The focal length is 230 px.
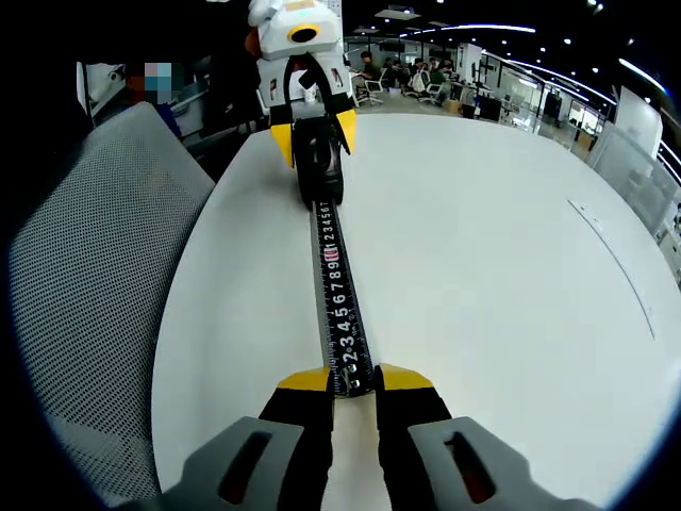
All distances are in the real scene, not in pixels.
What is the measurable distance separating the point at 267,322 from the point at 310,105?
3.496 ft

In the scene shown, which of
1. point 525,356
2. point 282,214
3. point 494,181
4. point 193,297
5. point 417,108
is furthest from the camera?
point 417,108

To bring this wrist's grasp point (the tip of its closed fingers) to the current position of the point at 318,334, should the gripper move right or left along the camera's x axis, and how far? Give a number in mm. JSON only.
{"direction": "left", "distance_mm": 24}

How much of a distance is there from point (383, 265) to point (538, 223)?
8.60 inches

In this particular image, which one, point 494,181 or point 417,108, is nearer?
point 494,181

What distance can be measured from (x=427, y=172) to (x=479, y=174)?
8.9cm

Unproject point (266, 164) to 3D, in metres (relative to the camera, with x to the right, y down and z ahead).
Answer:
(-0.133, -0.158, 0.327)

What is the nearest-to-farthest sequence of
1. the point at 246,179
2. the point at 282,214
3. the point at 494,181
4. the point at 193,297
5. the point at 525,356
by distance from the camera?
the point at 525,356 < the point at 193,297 < the point at 282,214 < the point at 494,181 < the point at 246,179

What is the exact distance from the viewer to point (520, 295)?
147mm

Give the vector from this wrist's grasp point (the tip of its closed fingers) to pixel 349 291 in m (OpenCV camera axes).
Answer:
(-0.003, -0.042, 0.024)

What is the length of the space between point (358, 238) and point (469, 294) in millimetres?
105

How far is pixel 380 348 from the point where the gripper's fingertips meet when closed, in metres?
0.020

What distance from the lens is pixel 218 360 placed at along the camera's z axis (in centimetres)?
13.0

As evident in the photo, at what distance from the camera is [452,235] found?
0.195 m

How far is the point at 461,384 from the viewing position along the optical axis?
0.369ft

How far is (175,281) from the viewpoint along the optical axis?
0.179 metres

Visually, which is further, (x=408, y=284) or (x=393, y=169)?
(x=393, y=169)

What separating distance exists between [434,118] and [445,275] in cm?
54.5

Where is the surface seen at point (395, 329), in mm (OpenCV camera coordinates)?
(31, 45, 142)

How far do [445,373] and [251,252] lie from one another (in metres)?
0.186

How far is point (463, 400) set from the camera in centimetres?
10.5

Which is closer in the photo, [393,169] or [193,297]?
[193,297]

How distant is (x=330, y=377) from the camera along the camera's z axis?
9.3 centimetres

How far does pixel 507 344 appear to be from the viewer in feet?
0.406

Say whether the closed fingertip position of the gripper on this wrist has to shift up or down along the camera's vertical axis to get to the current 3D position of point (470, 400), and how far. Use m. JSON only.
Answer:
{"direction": "down", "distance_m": 0.024}

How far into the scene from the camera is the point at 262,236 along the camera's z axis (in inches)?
8.27

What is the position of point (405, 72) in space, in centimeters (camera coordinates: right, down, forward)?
(119.0, -391.0, 334.6)
